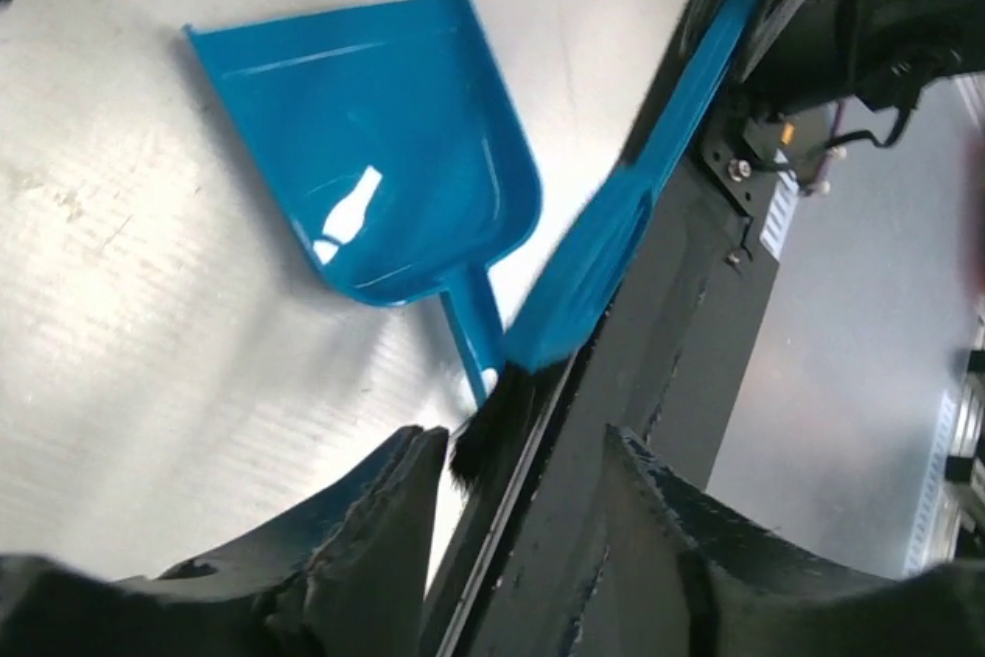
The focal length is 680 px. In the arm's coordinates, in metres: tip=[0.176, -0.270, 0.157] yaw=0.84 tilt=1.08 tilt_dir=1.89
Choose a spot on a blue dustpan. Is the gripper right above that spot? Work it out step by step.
Blue dustpan: at (363, 94)
Spot straight below the gripper: (279, 406)
Gap right in the picture ~ 0.032 m
Gap up in the picture ~ 0.124 m
Picture right, in the arm's axes = (cos(yaw), sin(yaw)) = (cos(0.84), sin(0.84)) = (0.667, 0.745)
Picture up, in the arm's axes = (-sin(yaw), cos(yaw)) = (-0.745, 0.667)
Move = gap right * picture right + gap up * picture up = 0.032 * (0.667, 0.745) + 0.124 * (-0.745, 0.667) = (-0.071, 0.107) m
Target = tip + move = (0.176, -0.270) + (-0.071, 0.107) = (0.105, -0.163) m
Distance to move = sqrt((-0.071)**2 + 0.107**2) = 0.128 m
Lined up (within 0.02 m)? 0.128 >= 0.02, so no
